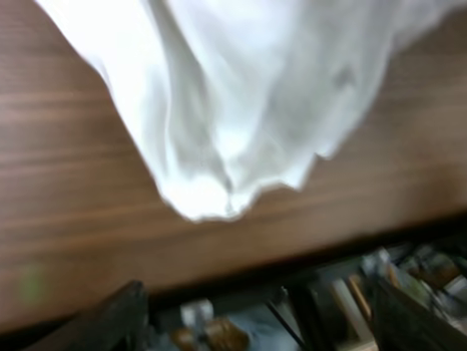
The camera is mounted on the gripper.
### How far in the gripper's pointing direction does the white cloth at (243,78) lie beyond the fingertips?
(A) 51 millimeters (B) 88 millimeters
B

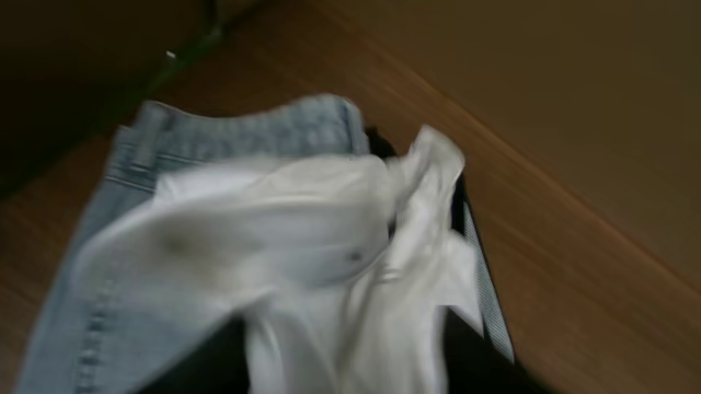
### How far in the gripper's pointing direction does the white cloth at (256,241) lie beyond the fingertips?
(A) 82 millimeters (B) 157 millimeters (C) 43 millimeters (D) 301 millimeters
B

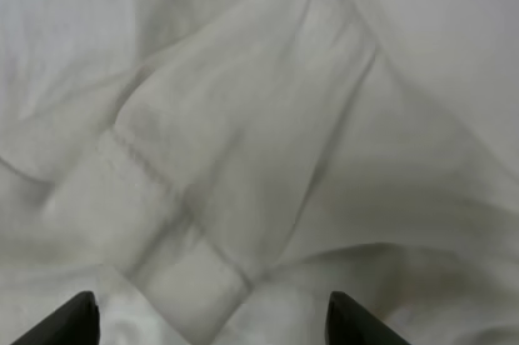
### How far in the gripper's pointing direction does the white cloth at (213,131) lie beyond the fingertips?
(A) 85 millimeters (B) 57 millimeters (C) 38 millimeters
B

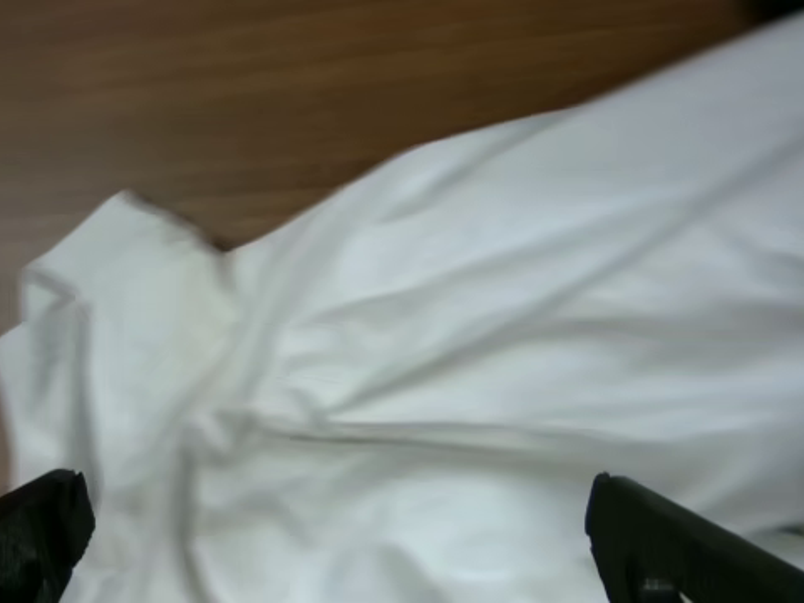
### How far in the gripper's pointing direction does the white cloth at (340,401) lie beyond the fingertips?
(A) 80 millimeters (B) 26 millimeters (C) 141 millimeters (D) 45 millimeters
C

